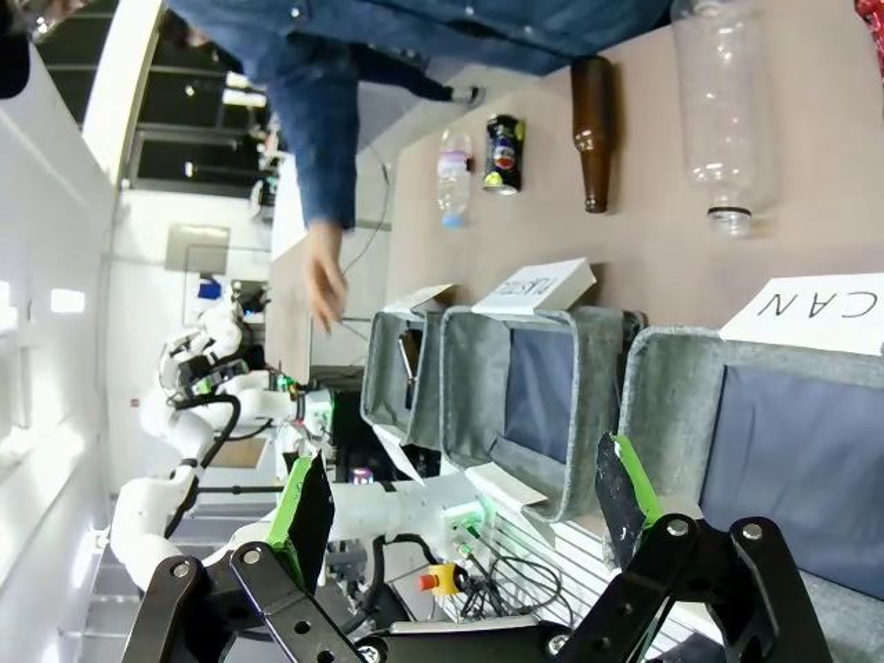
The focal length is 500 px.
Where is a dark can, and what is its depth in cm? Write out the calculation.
Position in the image: (504, 127)
Edge pixels: (486, 153), (521, 155)
Apparent size = √((521 - 486)² + (155 - 153)²) = 35 px
Real size ≈ 5.1 cm
Depth = focal length · real size / apparent size = 500 · 5.1 / 35 = 72.9 cm
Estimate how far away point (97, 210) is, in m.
4.299
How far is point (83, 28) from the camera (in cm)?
386.6
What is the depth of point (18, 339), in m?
2.444
